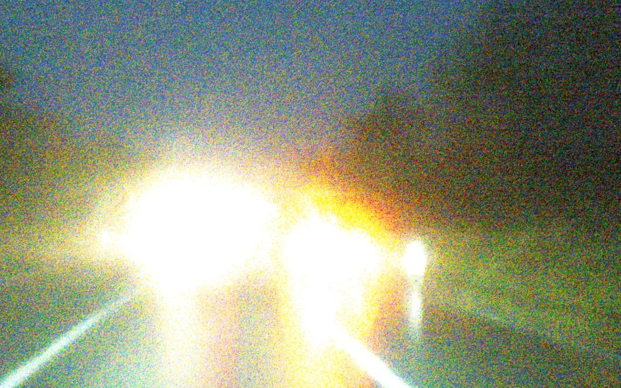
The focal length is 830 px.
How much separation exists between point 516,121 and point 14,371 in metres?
25.7

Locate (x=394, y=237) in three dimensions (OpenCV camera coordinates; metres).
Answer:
(2.75, 1.35, 27.33)

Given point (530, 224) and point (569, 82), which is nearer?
point (569, 82)

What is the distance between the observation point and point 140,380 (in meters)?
8.20

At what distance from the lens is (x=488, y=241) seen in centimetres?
3492

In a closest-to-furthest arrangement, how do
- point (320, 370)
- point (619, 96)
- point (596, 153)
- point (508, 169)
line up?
point (320, 370) < point (619, 96) < point (596, 153) < point (508, 169)

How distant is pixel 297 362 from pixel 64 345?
3097mm

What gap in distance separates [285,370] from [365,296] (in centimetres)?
1644

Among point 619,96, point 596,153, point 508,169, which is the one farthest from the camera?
point 508,169

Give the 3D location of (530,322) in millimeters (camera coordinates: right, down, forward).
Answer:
(4017, 2251, 15396)

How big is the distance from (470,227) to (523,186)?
187 inches

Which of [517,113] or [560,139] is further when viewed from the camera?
[517,113]

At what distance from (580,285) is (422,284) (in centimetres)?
704

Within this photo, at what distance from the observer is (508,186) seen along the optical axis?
111 feet

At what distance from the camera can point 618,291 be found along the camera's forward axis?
1865cm

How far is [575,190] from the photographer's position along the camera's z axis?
27.0 m

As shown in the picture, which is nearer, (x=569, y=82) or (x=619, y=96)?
(x=619, y=96)

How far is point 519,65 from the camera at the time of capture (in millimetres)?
29340

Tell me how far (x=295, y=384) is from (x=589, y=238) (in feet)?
63.2

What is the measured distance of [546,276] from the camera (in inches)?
891

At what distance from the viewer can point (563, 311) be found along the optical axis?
16.4 meters

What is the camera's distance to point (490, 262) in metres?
29.9

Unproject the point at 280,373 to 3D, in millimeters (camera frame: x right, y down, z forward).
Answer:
(-315, 1792, 8591)
